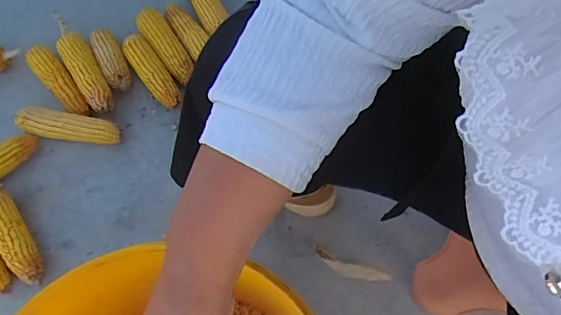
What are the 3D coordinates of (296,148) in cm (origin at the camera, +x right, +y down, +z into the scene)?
(1.0, -0.6, 27.8)

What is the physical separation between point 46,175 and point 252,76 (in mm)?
624

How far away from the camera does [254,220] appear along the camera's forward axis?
278 mm

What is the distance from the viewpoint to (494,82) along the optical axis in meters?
0.212

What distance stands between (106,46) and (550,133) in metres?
0.771

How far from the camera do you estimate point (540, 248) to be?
0.219 metres

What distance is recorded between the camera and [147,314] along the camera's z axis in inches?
9.92

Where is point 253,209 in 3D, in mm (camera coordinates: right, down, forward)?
(-17, 32, 276)

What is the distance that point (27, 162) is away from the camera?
30.09 inches

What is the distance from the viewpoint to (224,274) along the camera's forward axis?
0.262 metres

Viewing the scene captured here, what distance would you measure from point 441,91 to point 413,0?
0.442 ft

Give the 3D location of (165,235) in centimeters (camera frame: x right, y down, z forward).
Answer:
(-19.0, 12.9, 73.5)

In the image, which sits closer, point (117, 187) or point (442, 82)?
point (442, 82)

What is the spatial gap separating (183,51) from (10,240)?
41.7 centimetres

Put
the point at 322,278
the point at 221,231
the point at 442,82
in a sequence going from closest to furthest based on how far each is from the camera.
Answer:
the point at 221,231 < the point at 442,82 < the point at 322,278

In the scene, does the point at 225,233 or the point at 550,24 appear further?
the point at 225,233

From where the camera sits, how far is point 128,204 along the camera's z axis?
753mm

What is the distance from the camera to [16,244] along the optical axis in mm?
682

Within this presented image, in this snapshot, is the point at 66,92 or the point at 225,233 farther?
the point at 66,92

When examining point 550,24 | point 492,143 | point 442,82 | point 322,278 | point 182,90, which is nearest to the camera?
point 550,24

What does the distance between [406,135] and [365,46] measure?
5.47 inches

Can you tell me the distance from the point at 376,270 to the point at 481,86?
1.723 feet

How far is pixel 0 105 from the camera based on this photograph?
825mm
